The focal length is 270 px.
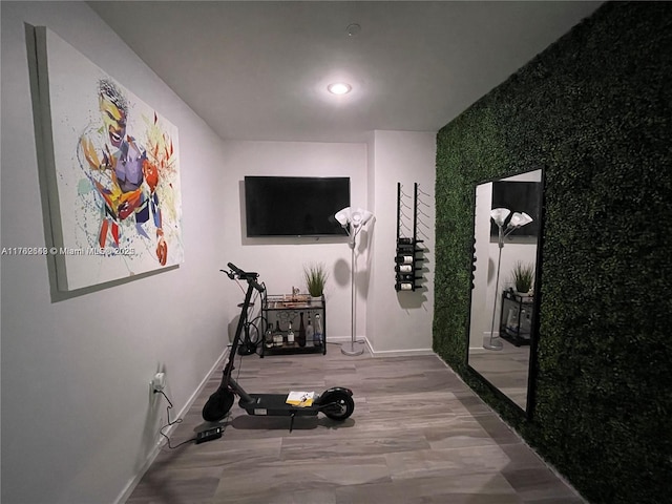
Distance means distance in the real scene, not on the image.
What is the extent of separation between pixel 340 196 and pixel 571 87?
220 cm

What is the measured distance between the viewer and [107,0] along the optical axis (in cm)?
121

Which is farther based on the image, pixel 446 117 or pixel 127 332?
pixel 446 117

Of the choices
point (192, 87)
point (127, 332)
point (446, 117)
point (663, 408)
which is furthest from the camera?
point (446, 117)

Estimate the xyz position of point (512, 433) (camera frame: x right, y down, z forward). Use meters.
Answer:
(1.22, 1.25, 1.89)

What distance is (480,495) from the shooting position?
145 centimetres

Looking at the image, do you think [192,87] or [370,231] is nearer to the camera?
[192,87]

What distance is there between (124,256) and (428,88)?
2.22 m

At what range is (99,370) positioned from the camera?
1.26 meters

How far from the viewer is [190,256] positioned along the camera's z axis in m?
2.29

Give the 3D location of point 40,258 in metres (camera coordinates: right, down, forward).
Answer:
(-1.09, 0.03, 1.00)

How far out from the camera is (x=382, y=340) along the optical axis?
3.04 metres

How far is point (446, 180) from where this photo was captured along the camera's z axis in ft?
9.09

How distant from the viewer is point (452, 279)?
2689mm

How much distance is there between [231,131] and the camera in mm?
2873

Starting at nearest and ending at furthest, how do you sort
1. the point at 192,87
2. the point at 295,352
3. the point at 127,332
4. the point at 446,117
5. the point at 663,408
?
the point at 663,408 < the point at 127,332 < the point at 192,87 < the point at 446,117 < the point at 295,352

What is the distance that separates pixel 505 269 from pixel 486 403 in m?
1.13

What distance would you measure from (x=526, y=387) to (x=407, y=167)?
2.18m

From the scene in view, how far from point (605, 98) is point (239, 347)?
139 inches

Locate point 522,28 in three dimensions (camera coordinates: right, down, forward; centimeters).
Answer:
(96, -115, 140)

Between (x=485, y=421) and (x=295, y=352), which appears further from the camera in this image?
(x=295, y=352)

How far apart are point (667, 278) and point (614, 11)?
3.84ft

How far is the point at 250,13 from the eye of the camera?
4.22 ft
